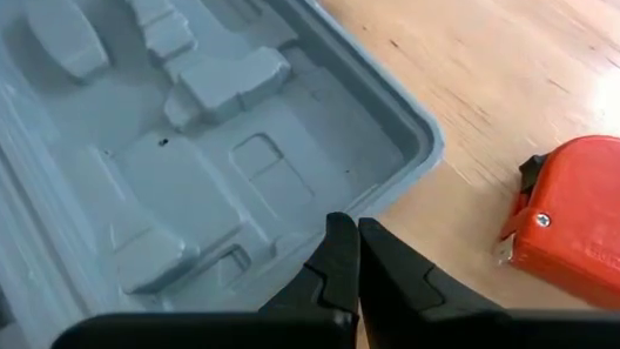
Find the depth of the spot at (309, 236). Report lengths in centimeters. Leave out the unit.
13.8
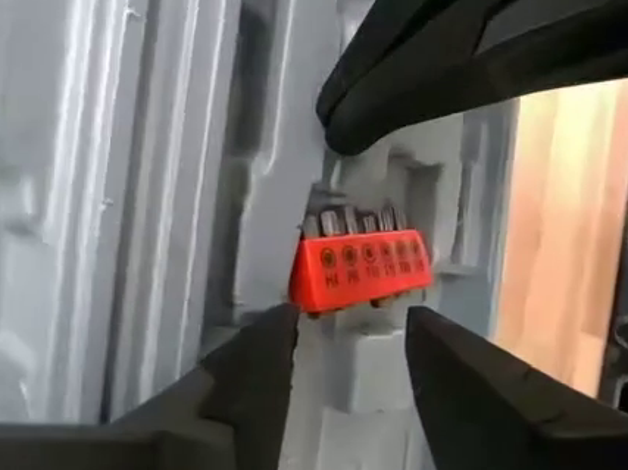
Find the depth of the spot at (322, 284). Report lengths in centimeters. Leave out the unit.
10.9
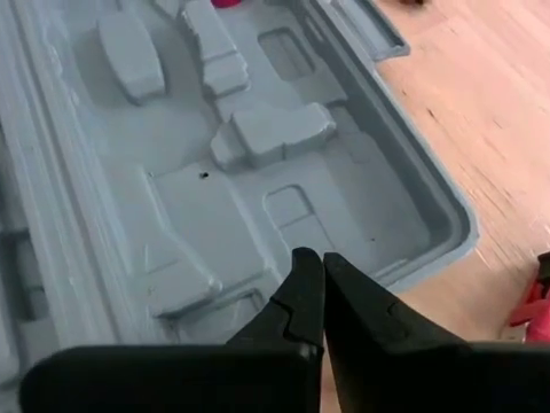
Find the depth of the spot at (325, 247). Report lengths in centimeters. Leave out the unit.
14.3
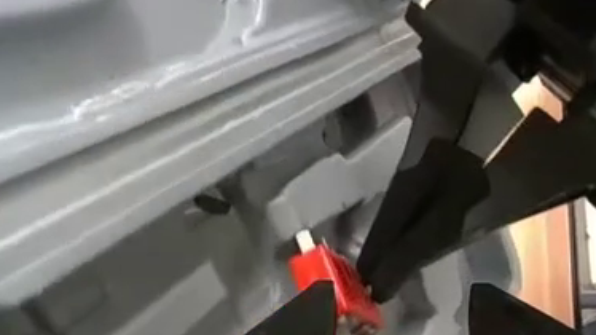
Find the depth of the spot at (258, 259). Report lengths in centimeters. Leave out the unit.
14.2
